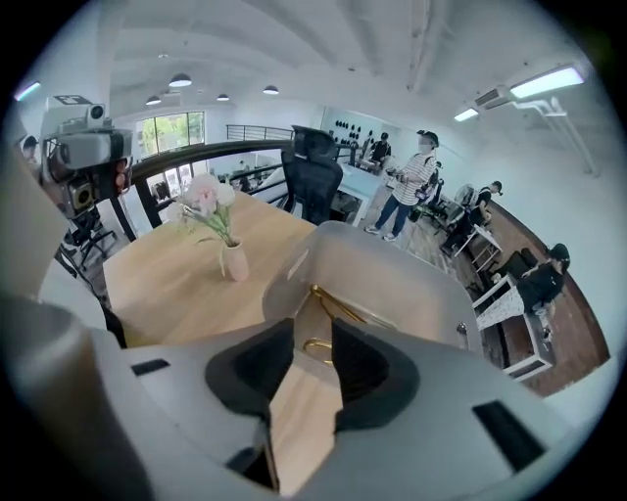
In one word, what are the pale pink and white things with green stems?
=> Flowers
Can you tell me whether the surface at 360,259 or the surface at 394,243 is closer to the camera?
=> The surface at 360,259.
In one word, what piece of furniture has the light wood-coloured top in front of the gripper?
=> Table
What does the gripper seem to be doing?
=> Reaching into a bin for a gold-coloured object
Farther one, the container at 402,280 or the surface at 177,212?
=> The container at 402,280.
